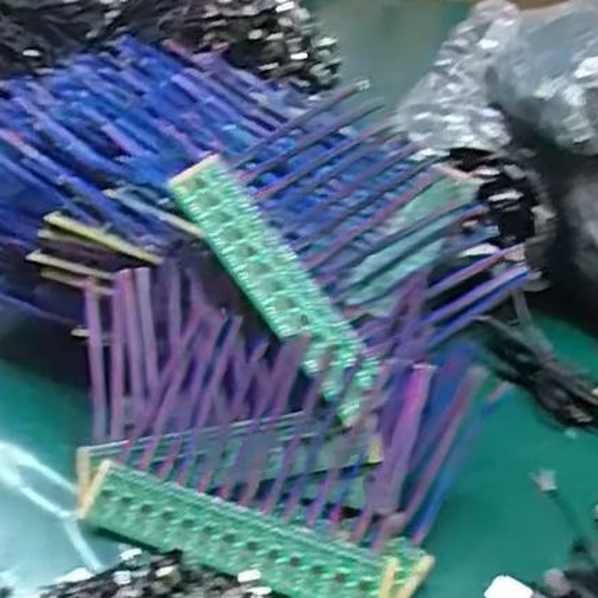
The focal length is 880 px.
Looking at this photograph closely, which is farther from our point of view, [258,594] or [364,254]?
[364,254]

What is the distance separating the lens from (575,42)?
556mm

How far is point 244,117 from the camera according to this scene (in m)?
0.602

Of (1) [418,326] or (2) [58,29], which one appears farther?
(2) [58,29]

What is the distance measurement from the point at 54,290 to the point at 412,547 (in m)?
0.271

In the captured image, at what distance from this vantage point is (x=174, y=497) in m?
0.468

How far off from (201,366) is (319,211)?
107mm

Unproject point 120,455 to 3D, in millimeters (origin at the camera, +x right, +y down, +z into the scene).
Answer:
(-98, 85, 484)

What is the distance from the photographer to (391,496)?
0.451 metres

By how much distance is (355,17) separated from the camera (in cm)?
126.1

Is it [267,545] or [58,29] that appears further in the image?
[58,29]

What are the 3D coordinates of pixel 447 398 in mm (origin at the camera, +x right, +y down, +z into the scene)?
(77, 52, 463)

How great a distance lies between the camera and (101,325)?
1.797ft

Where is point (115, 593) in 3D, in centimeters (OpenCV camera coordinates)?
(-8.7, 14.0, 42.5)

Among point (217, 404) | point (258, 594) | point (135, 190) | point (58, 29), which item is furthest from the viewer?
point (58, 29)

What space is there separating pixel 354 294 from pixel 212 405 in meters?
0.097

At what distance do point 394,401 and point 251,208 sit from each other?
0.427 feet

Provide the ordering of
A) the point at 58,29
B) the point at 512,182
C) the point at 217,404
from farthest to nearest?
1. the point at 58,29
2. the point at 512,182
3. the point at 217,404

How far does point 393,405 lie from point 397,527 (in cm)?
6.1

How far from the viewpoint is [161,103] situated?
61.0 cm

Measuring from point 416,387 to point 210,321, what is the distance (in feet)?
0.382

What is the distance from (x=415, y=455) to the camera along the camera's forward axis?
1.498 feet

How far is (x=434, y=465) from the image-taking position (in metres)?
0.456
